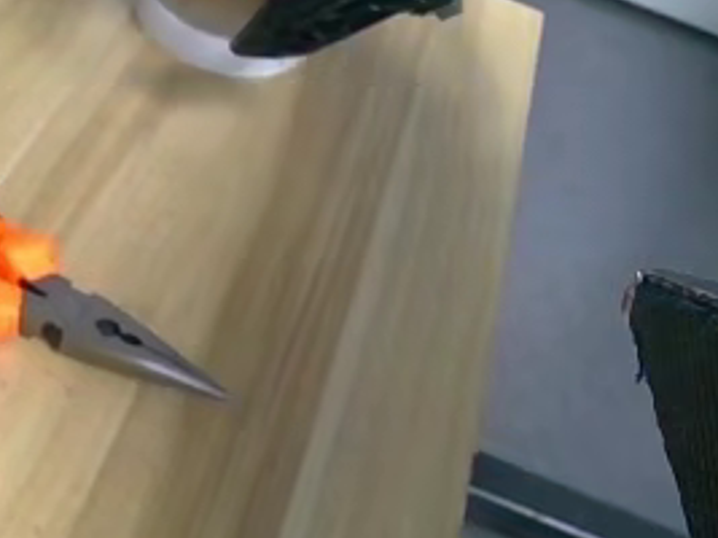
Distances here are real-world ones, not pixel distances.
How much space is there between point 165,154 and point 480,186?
0.14 metres

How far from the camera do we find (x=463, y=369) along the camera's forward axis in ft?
1.30

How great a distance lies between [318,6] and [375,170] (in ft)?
0.24

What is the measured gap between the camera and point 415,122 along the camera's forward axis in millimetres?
491

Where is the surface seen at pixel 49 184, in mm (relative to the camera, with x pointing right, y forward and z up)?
(-115, 384, 32)

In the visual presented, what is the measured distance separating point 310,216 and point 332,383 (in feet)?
0.26

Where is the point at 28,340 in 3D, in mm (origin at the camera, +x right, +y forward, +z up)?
(-108, 336, -24)

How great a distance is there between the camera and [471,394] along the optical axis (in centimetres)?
39.1

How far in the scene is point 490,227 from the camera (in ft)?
1.50

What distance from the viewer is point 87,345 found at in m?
0.33

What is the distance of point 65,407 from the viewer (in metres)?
0.32

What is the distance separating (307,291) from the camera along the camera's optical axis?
39.5 centimetres

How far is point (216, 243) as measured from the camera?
15.54 inches

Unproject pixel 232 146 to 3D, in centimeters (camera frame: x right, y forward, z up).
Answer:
(-5.2, 43.5, 5.1)

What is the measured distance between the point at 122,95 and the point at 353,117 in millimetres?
106

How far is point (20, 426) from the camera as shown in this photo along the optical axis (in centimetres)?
31.4
